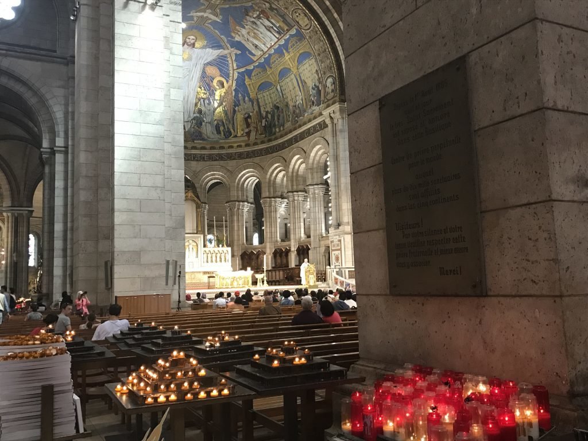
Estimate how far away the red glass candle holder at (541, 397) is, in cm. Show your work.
Opposite edges: (540, 385), (542, 409)
Actual span ≈ 10.7 cm
Span in pixels = sqrt((542 - 540)^2 + (409 - 385)^2) = 24 px
Focal length ≈ 500 px
Distance from the camera = focal length * actual span / span in pixels = 500 * 10.7 / 24 = 222.9 cm
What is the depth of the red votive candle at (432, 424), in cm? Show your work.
Opposite edges: (432, 405), (432, 440)
Actual span ≈ 13.5 cm
Span in pixels = 440 - 405 = 35 px
Distance from the camera = focal length * actual span / span in pixels = 500 * 13.5 / 35 = 192.9 cm
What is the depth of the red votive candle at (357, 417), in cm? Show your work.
Opposite edges: (356, 390), (358, 437)
Actual span ≈ 20.9 cm
Span in pixels = sqrt((358 - 356)^2 + (437 - 390)^2) = 47 px
Distance from the camera = focal length * actual span / span in pixels = 500 * 20.9 / 47 = 222.3 cm
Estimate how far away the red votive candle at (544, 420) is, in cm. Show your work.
Opposite edges: (542, 409), (544, 432)
Actual span ≈ 9.9 cm
Span in pixels = sqrt((544 - 542)^2 + (432 - 409)^2) = 23 px
Distance from the camera = focal length * actual span / span in pixels = 500 * 9.9 / 23 = 215.2 cm
